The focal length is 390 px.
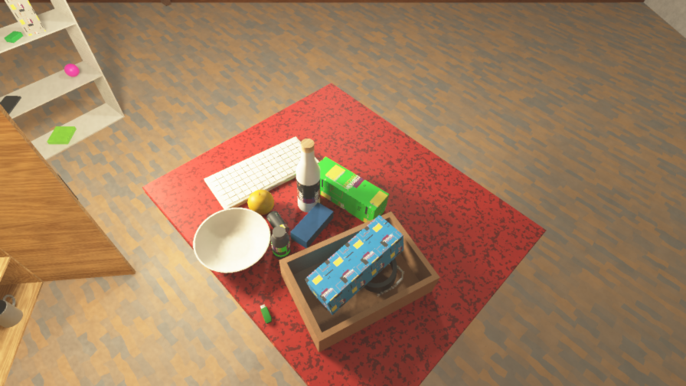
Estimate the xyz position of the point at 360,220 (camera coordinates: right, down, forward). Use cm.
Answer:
(4.8, 7.3, 103.6)

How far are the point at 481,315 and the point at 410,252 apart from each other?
0.984 metres

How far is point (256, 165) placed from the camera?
1.115 metres

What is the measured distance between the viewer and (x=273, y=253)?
0.950 meters

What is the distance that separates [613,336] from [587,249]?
0.434 metres

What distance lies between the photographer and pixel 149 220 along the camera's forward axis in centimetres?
190.7

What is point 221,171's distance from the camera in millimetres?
1096

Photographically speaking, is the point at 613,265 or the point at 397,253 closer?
the point at 397,253

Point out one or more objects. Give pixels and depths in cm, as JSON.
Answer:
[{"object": "bowl", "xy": [231, 240], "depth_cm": 97.4}, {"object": "battery", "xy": [276, 220], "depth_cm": 98.2}, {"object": "box", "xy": [355, 264], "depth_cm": 80.6}, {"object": "bottle", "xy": [308, 178], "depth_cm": 93.1}]

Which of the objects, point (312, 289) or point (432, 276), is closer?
point (312, 289)

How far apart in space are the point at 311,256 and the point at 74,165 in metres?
1.843

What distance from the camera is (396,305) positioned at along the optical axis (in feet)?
2.813

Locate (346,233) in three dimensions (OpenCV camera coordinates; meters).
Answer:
(0.008, 0.095, 0.921)

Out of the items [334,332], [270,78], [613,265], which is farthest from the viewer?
[270,78]

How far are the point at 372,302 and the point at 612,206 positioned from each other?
1874mm

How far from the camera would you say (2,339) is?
152.7cm

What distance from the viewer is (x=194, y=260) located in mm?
1789

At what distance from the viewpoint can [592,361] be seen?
1607mm
